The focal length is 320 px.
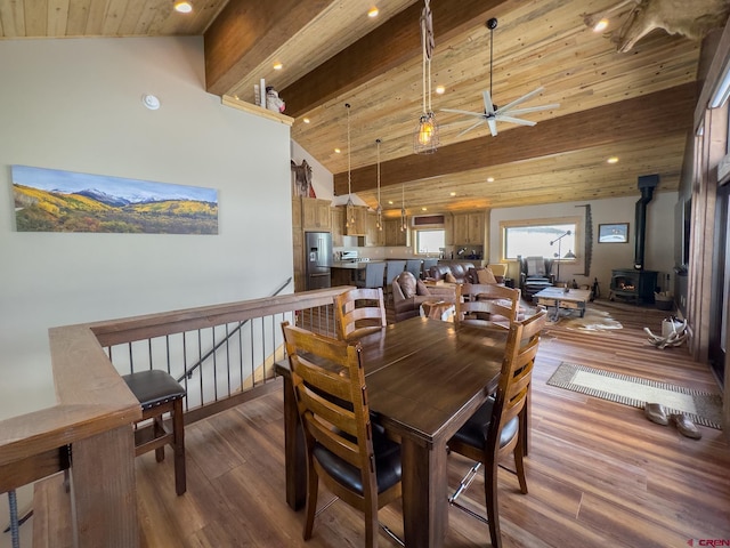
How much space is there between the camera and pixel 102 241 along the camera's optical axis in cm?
275

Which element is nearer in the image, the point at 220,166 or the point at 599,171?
the point at 220,166

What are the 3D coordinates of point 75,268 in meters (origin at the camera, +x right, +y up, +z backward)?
(-2.41, 0.04, -2.63)

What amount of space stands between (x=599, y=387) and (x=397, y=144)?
5686 millimetres

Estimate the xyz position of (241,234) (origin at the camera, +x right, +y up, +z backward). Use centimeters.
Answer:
(-143, 45, -365)

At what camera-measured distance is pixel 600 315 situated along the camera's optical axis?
19.5 ft

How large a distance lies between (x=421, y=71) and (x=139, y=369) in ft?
16.8

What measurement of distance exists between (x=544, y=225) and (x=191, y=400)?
8.74 m

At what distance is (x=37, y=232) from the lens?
2.46m

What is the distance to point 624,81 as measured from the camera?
445 centimetres

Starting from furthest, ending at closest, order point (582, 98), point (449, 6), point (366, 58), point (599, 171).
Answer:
point (599, 171), point (582, 98), point (366, 58), point (449, 6)

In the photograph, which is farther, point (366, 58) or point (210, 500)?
point (366, 58)

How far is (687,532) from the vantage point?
1.49m

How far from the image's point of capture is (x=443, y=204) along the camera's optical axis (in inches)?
373

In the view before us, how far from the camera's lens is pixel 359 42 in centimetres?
392

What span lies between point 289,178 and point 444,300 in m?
2.76

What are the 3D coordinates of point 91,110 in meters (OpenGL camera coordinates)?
(-2.29, 1.37, -2.64)

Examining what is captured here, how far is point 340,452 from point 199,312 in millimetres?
1379

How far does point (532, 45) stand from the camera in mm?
3988

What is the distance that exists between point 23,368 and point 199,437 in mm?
1526

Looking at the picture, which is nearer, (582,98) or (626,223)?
(582,98)

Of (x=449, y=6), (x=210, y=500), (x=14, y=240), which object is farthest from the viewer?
(x=449, y=6)

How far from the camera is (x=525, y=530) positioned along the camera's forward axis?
1526 mm
